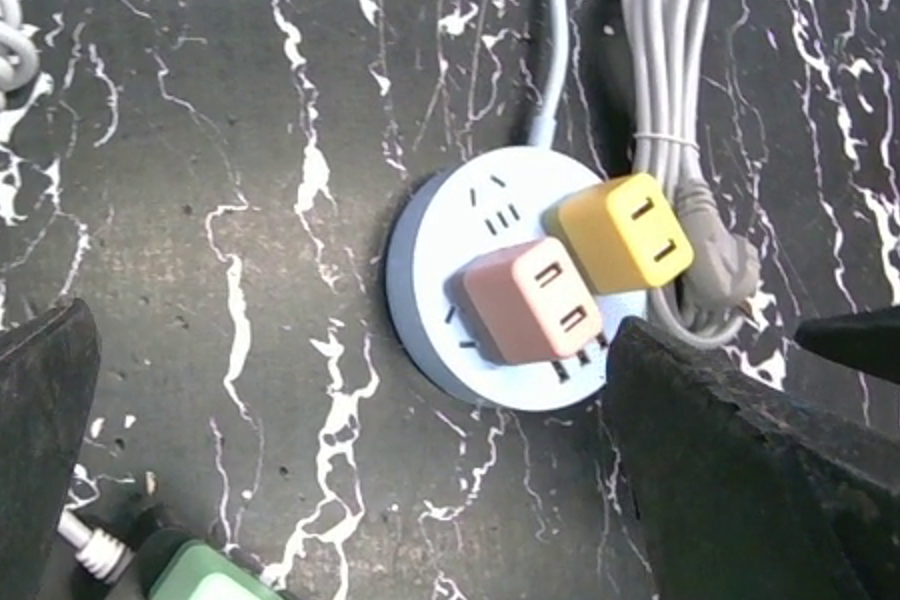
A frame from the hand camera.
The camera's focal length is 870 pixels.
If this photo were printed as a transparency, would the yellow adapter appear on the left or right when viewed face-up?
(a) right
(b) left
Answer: (a) right
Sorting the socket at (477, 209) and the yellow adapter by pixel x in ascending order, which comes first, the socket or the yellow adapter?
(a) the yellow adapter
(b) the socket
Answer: (b) the socket
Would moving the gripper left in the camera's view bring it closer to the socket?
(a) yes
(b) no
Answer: (b) no
